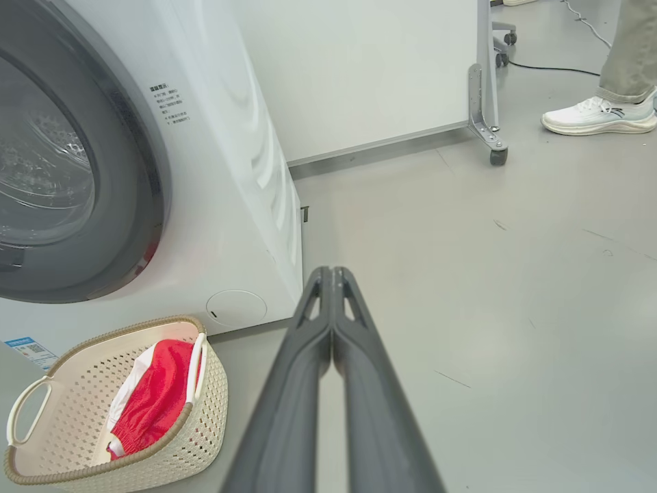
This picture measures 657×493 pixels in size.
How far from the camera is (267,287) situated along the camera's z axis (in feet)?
1.90

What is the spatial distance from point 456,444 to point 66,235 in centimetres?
61.7

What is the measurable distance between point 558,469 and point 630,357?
0.669ft

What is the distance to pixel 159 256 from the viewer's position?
50.9cm

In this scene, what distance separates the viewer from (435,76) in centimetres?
91.5

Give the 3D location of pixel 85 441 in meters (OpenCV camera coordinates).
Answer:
(-0.396, 0.319, 0.525)

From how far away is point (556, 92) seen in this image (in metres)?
1.18

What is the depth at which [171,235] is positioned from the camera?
1.598 ft

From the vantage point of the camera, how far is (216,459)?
0.49 metres

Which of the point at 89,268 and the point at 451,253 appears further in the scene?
the point at 451,253

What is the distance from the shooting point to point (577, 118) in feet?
3.11

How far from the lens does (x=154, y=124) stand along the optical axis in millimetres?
390

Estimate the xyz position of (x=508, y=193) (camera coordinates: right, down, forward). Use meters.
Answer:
(0.431, -0.127, 0.822)

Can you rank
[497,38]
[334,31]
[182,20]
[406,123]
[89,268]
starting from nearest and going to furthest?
[182,20] < [89,268] < [334,31] < [406,123] < [497,38]

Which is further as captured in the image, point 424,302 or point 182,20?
point 424,302

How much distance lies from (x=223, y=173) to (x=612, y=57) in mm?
1020

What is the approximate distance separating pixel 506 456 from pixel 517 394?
8.8 centimetres

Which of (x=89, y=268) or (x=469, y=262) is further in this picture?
(x=469, y=262)

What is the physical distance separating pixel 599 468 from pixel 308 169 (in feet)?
3.33

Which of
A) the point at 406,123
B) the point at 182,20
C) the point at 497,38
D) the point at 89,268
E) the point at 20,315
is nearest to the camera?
the point at 182,20

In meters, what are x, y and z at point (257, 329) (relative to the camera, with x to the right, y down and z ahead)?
(-0.142, 0.165, 0.670)

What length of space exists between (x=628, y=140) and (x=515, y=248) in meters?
0.52

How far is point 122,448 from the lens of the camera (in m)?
0.43
